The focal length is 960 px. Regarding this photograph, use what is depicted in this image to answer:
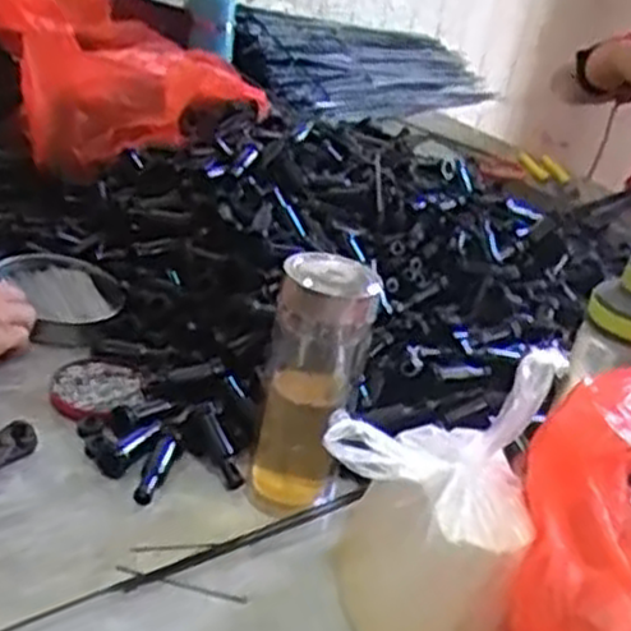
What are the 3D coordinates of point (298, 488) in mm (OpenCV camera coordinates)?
(-12, 123, 674)

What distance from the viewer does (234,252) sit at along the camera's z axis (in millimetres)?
901

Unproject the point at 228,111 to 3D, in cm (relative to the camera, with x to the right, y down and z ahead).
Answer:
(-10.5, -24.2, 115.3)

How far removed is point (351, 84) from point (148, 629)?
4.149 feet

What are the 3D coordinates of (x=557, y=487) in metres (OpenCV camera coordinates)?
(0.135, 0.096, 0.541)

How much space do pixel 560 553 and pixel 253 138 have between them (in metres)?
0.678

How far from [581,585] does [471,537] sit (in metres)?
0.061

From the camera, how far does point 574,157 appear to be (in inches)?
97.27

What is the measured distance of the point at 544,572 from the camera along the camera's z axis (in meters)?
0.524

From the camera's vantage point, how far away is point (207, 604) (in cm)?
57.5

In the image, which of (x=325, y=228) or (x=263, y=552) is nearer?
(x=263, y=552)

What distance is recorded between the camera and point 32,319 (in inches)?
30.00

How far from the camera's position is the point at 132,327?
0.803m

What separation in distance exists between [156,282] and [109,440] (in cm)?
22.3

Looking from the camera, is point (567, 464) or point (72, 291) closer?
point (567, 464)

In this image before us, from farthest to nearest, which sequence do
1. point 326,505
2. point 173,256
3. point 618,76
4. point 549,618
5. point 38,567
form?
point 618,76
point 173,256
point 326,505
point 38,567
point 549,618

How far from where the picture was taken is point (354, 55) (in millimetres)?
1752

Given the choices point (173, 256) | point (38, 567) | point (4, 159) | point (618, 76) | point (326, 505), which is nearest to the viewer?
point (38, 567)

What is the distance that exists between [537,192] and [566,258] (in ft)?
1.278

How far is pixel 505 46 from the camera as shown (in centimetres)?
216.9

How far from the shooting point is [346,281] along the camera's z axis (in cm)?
63.6

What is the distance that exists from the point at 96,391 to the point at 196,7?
86.6 centimetres
